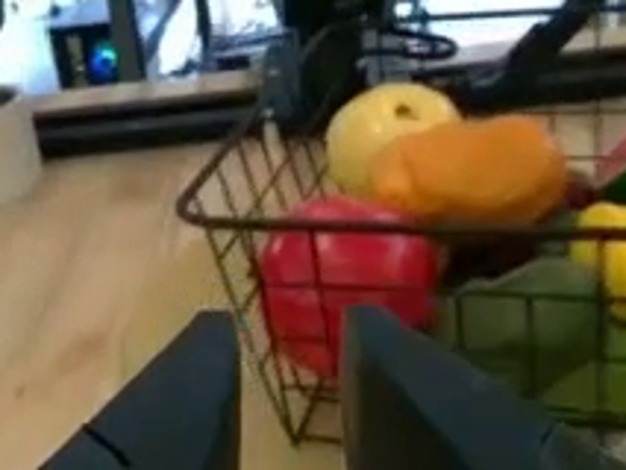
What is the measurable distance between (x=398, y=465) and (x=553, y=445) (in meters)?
0.015

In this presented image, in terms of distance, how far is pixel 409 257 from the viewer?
407 mm

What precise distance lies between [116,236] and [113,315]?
0.348 ft

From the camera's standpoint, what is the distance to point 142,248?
631 mm

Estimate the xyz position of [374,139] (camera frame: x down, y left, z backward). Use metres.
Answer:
(-0.051, -0.031, -0.513)

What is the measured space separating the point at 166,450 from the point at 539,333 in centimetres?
32.7

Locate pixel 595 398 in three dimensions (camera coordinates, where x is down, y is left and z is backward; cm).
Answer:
(6.4, -11.0, -39.9)

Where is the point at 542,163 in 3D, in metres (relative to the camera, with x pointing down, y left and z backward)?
(-0.033, -0.102, -0.447)

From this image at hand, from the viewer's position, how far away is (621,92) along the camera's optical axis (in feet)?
2.607

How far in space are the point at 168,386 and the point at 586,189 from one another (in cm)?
42.9

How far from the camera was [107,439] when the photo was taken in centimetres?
7.2

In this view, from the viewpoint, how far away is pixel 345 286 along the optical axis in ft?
1.273

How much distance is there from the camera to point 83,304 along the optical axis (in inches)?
22.58

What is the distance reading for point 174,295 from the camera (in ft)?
1.878

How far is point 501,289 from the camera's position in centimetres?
38.6

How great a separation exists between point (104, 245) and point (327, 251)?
28.1 centimetres

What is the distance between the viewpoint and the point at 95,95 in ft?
3.016

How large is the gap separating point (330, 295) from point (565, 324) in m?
0.091
